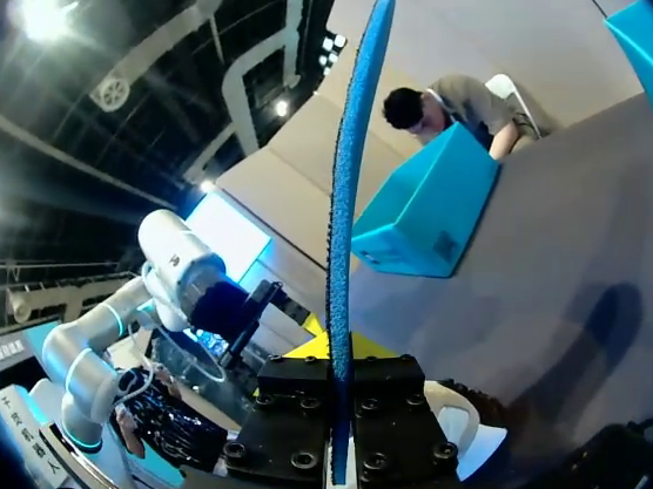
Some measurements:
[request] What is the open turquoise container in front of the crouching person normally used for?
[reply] It is normally used for holding or storing things.
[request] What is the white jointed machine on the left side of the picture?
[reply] It is a robotic arm.
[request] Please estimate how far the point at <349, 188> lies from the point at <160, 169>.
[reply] 5.40 m
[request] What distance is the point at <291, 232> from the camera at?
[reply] 2.00 m
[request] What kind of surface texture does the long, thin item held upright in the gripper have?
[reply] Rough, speckled and fuzzy-looking
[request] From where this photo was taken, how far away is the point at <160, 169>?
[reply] 4.01 m
